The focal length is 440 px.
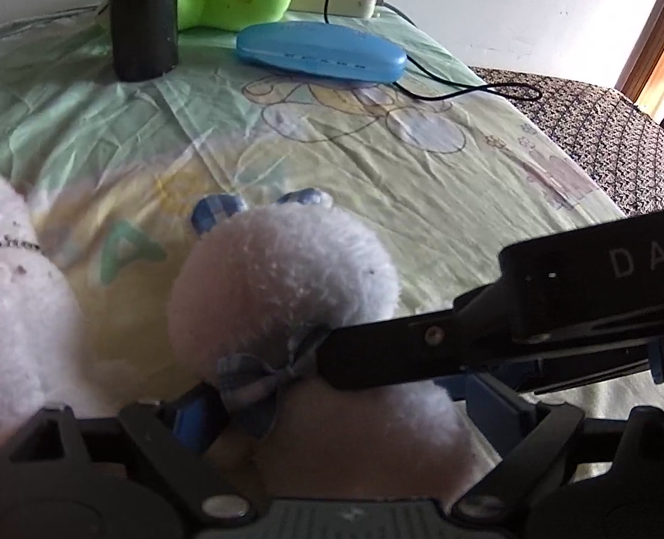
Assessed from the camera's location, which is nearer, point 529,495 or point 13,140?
point 529,495

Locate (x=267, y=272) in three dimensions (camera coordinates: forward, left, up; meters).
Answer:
(0.126, 0.019, -0.001)

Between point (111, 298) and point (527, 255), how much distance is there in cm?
17.7

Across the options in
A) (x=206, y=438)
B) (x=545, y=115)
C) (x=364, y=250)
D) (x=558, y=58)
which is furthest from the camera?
(x=558, y=58)

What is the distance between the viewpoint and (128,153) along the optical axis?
25.4 centimetres

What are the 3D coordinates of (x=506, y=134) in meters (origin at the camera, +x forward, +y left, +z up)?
(0.347, -0.151, 0.119)

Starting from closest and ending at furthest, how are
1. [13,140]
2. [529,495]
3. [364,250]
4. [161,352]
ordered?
[529,495] → [364,250] → [161,352] → [13,140]

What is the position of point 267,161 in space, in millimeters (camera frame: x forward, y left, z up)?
(267, 41, 67)

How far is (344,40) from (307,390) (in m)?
0.325

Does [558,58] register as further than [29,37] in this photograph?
Yes

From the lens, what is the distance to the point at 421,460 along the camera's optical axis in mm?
108

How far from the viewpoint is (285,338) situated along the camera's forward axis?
0.123m

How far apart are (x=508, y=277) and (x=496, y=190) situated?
0.231 m

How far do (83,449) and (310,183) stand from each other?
0.208m

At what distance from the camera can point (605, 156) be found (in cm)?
66.7

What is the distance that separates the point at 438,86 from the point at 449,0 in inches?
16.82

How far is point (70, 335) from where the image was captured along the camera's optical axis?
118 mm

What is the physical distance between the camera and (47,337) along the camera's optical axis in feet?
0.354

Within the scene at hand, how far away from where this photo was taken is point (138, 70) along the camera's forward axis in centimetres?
31.2

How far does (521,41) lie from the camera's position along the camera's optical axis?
2.599 feet

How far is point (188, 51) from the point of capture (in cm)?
36.0

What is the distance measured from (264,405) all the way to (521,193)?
24.9cm

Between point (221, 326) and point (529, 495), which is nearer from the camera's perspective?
point (529, 495)
